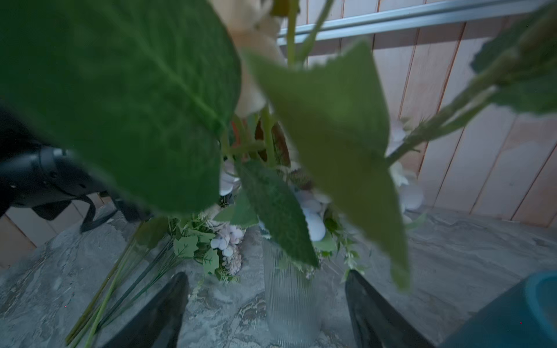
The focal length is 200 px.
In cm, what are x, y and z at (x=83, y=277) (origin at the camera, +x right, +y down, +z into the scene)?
(-39.3, 21.7, 42.1)

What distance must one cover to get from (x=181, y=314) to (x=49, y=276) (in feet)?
1.93

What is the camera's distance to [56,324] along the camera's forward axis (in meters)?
0.35

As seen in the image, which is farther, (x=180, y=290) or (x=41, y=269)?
(x=41, y=269)

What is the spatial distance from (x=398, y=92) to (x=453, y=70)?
0.09m

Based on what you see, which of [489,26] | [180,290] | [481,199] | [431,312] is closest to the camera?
[180,290]

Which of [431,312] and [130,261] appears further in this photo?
[130,261]

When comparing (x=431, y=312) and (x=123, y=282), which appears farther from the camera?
(x=123, y=282)

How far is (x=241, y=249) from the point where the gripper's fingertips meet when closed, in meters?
0.36

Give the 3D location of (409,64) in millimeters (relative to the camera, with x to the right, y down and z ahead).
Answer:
(297, -204, 397)

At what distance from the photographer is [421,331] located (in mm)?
280

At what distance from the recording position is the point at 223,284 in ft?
1.22

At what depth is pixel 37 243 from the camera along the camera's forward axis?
0.56 m

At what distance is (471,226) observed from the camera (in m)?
0.41

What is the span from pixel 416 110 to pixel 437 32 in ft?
0.44

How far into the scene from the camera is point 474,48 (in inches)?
13.74

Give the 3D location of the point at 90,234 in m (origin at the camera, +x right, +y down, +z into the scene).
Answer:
(-0.476, 0.165, 0.532)

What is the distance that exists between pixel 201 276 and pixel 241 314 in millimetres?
113

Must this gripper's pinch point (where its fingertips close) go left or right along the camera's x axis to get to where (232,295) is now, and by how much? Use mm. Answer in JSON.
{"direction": "left", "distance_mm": 57}

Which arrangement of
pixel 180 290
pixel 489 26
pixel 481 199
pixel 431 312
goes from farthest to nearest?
pixel 481 199, pixel 489 26, pixel 431 312, pixel 180 290

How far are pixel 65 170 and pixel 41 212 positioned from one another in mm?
70

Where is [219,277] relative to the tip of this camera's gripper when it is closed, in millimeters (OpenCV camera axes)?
(-87, 145, 286)

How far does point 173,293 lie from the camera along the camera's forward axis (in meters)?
0.08

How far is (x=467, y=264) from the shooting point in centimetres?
35.0

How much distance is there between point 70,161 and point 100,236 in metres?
0.50

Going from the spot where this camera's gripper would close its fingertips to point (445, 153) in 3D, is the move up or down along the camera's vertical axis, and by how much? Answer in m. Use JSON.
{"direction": "up", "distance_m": 0.086}

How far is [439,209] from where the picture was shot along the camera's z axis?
46.4 cm
